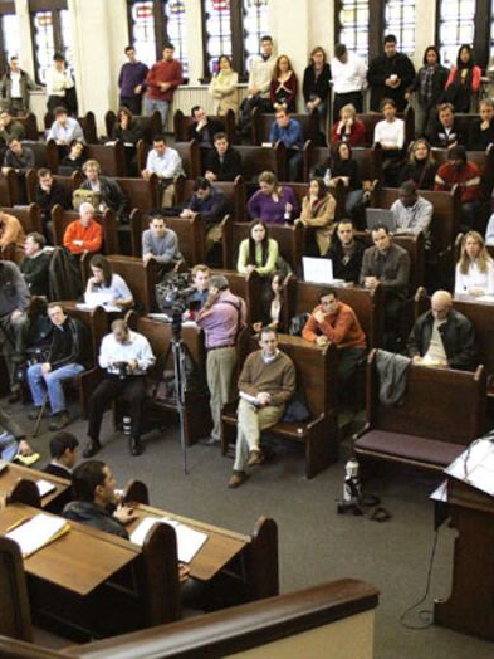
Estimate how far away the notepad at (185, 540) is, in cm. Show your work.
Edges: (136, 525), (199, 551)
Real size ≈ 28.6 cm
Size in the image = sqrt((199 - 136)^2 + (551 - 525)^2) = 68 px
Focal length ≈ 930 px
Distance from the camera = focal length * real size / size in the image = 930 * 28.6 / 68 = 391.1 cm
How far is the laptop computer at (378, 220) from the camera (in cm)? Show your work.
Edges: (365, 220), (394, 220)
Real size ≈ 23.5 cm
Size in the image = 394 - 365 = 29 px
Distance from the camera = focal length * real size / size in the image = 930 * 23.5 / 29 = 753.6 cm
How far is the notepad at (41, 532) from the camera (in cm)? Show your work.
Edges: (20, 550), (67, 521)
Real size ≈ 22.1 cm
Size in the image = sqrt((67 - 20)^2 + (550 - 521)^2) = 55 px
Distance from the camera = focal length * real size / size in the image = 930 * 22.1 / 55 = 373.7 cm
